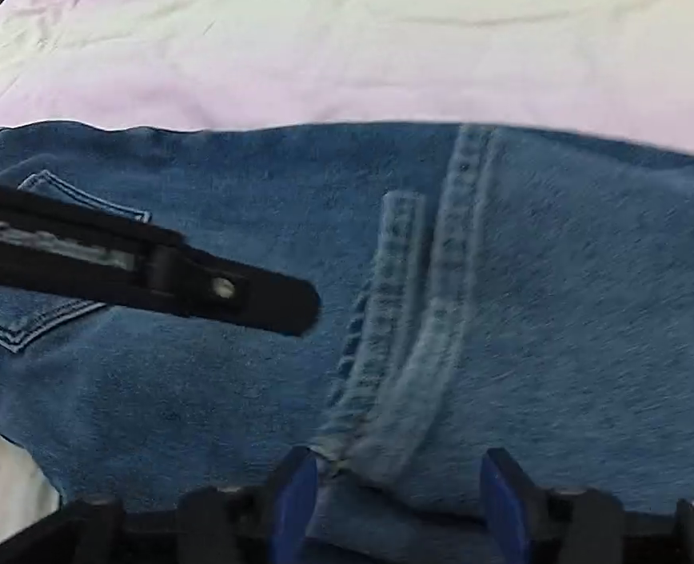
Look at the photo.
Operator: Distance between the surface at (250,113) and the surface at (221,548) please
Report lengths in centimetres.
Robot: 37.6 centimetres
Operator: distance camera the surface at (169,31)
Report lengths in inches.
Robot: 21.9 inches
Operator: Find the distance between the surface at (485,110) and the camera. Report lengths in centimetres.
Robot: 35.0 centimetres
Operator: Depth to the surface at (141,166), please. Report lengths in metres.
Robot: 0.377 metres
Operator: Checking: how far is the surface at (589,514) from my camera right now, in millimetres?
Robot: 81 millimetres
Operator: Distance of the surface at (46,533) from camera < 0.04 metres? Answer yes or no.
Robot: no
